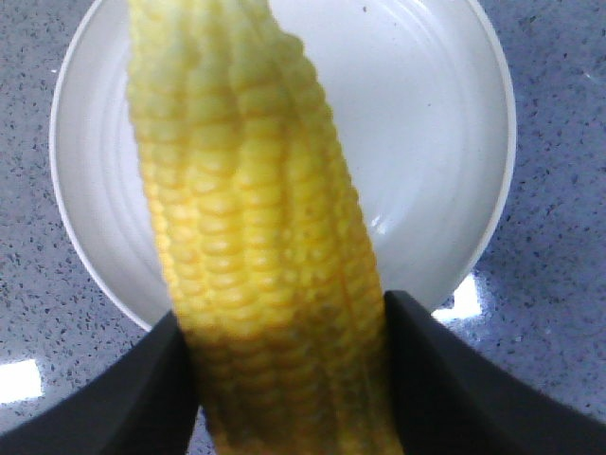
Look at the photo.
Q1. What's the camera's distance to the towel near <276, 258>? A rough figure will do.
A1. I can't see the towel here.

